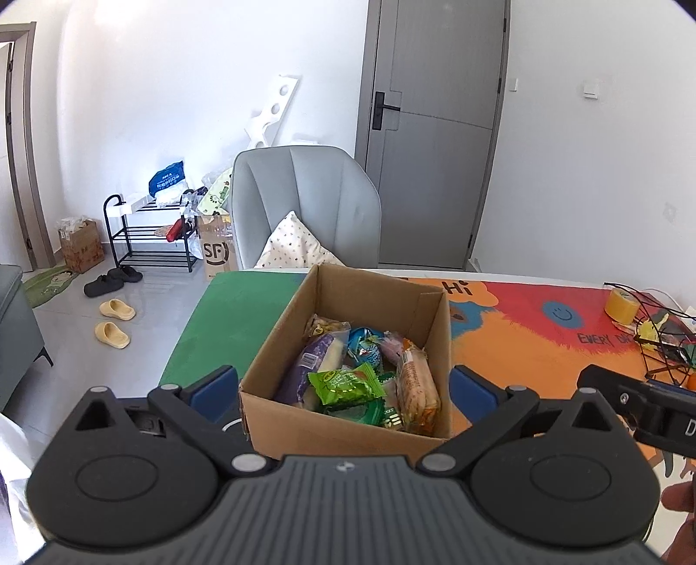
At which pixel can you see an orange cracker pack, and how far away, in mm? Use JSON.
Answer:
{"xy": [418, 387], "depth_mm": 253}

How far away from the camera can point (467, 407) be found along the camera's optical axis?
0.117 metres

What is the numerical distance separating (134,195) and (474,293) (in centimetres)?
211.2

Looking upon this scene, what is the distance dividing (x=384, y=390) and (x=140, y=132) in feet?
7.116

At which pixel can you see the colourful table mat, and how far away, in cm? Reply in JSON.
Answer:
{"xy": [522, 339], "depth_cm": 44.3}

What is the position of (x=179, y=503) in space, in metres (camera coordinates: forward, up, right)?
(0.043, -0.038, -0.029)

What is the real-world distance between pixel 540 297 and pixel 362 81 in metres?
1.563

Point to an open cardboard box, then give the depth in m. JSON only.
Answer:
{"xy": [348, 430], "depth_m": 0.200}

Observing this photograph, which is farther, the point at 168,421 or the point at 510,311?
the point at 510,311

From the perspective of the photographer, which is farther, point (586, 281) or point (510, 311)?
point (586, 281)

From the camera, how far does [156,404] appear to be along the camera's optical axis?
0.251 feet

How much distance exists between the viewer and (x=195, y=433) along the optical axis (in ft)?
0.219

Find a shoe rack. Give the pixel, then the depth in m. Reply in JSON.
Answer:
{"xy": [152, 235], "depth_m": 1.906}

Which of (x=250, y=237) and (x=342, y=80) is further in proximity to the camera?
(x=342, y=80)

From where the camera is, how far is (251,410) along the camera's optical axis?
21.7 centimetres

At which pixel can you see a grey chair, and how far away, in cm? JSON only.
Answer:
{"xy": [305, 204], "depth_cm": 93.0}

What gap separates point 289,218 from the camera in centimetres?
86.2

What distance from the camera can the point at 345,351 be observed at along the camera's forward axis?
0.342 metres

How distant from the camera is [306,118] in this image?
1649 mm

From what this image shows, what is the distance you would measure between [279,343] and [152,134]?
2.037m

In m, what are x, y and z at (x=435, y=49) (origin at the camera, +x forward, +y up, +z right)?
(1.426, 1.394, 0.528)

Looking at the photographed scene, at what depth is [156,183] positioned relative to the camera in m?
1.621
